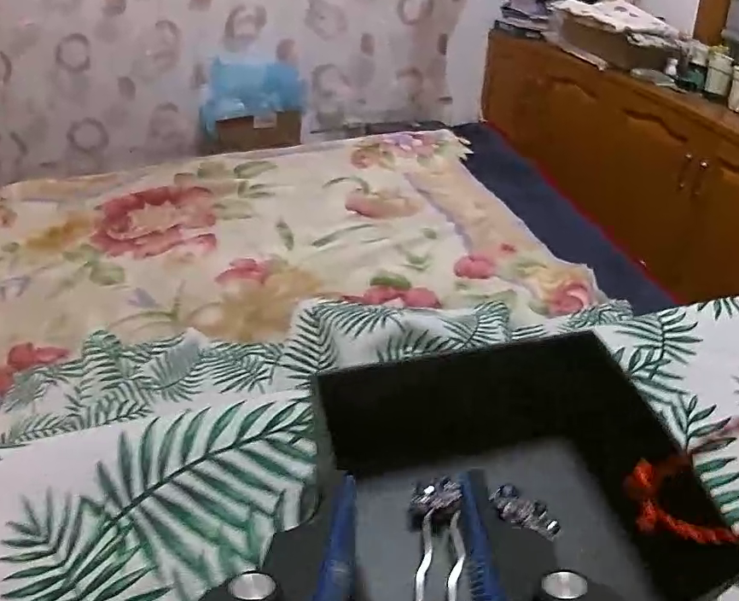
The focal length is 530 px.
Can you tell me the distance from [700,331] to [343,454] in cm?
26.4

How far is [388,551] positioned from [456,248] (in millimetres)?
773

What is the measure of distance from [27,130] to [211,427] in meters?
1.903

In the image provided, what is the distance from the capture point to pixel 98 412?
20.81 inches

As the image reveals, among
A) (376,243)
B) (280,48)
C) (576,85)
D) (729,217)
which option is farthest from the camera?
(280,48)

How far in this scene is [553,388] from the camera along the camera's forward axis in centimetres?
22.9

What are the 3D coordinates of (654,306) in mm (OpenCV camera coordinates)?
(492, 0, 815)

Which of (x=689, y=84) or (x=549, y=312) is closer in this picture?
(x=549, y=312)

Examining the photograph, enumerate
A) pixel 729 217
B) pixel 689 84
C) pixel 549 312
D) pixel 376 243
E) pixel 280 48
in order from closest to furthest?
pixel 549 312
pixel 376 243
pixel 729 217
pixel 689 84
pixel 280 48

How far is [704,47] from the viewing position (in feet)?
4.553

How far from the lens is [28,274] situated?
829 millimetres

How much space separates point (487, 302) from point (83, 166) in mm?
1659

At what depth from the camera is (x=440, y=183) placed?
3.828ft

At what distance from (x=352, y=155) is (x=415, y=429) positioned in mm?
1112

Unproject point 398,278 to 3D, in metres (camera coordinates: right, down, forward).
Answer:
(0.045, -0.035, 0.839)

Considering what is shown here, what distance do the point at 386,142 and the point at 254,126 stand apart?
590 millimetres

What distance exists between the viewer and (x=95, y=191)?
108.6 centimetres

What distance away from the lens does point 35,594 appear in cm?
16.3

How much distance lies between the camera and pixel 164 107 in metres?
1.747

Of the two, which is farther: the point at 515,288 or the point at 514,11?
the point at 514,11

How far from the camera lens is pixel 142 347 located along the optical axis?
25.66 inches

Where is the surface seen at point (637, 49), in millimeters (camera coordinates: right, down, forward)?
(823, -821, 1373)
